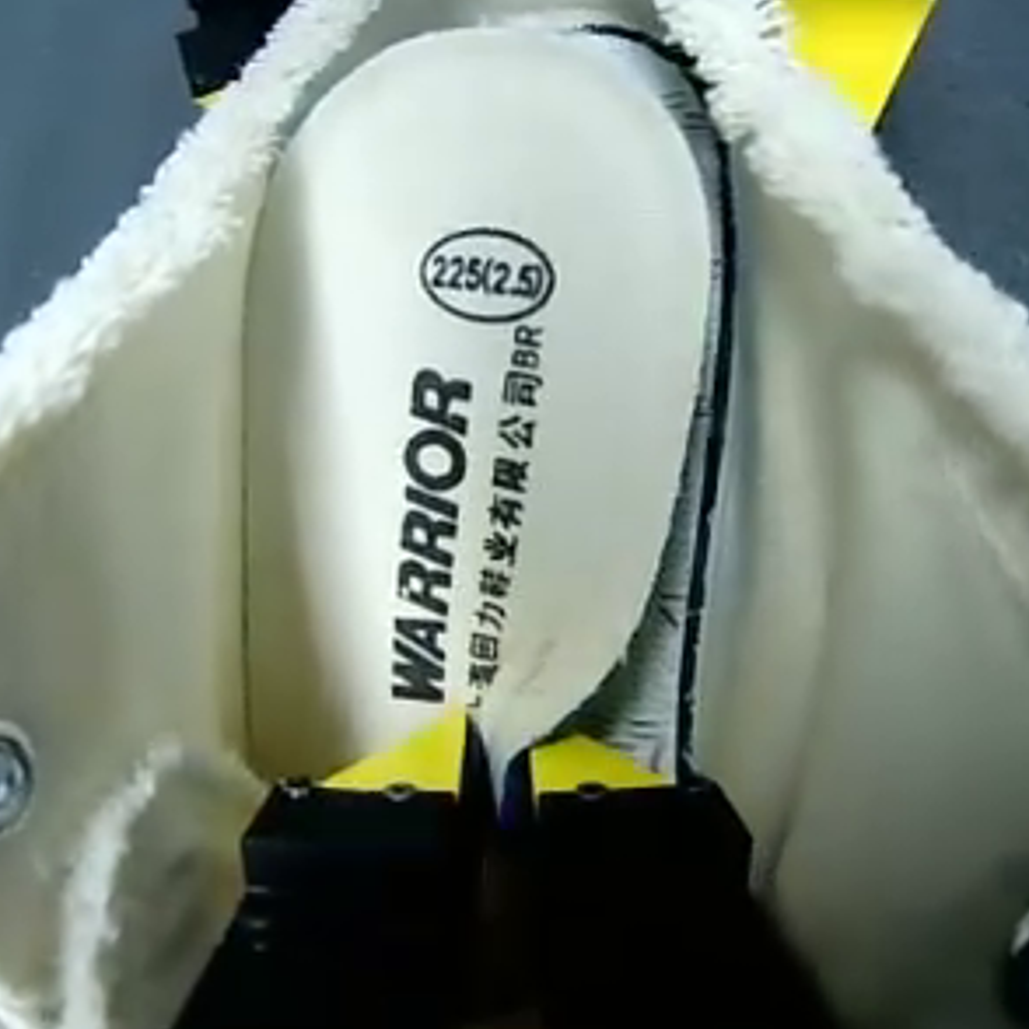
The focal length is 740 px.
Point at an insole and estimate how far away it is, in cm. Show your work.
Position in the image: (481, 306)
Edges: (245, 396), (700, 402)
Size in pixels = √((700 - 245)² + (402 - 396)²) = 455 px
True size ≈ 5.6 cm
Depth = focal length · true size / size in pixels = 740 · 5.6 / 455 = 9.1 cm
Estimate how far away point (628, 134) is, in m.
0.083
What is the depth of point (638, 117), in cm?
8.2
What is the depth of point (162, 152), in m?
0.149
